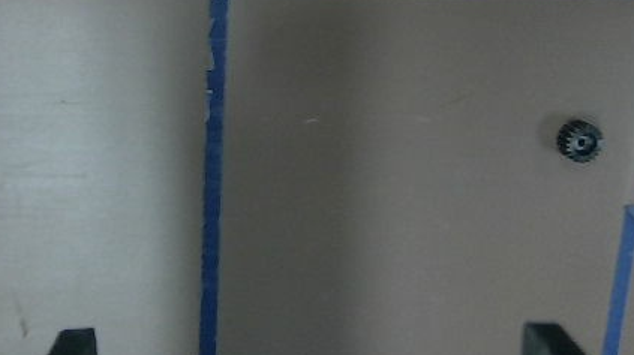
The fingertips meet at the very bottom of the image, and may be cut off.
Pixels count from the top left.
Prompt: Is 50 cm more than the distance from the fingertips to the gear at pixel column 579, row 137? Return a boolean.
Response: True

